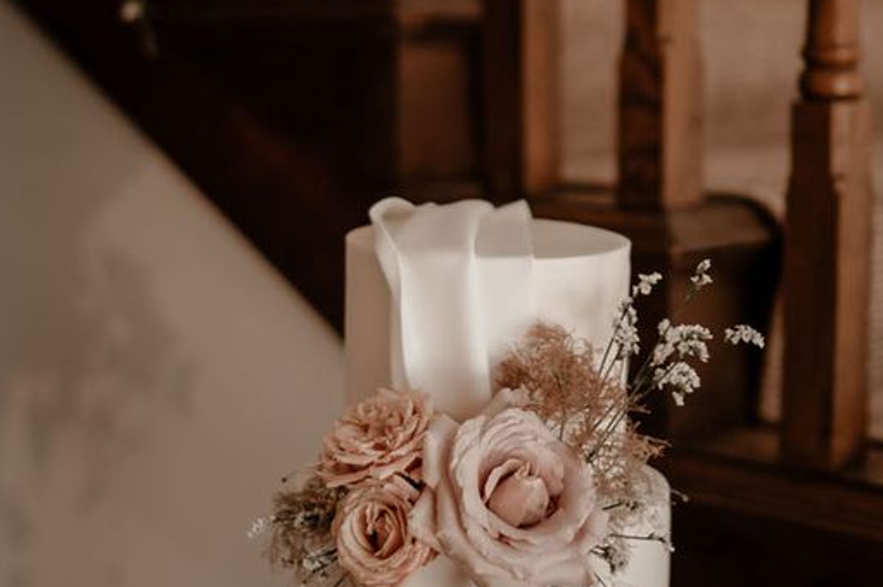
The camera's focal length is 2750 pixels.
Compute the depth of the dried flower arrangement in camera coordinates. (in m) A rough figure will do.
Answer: Looks like 1.4 m.
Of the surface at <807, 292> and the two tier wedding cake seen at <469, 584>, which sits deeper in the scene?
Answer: That's the surface at <807, 292>.
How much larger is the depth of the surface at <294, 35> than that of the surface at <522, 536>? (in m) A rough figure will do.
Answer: Around 0.5 m deeper.
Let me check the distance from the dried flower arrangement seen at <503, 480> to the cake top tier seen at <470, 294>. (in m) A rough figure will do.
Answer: I'd say 0.1 m.
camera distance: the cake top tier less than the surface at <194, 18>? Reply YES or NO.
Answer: YES
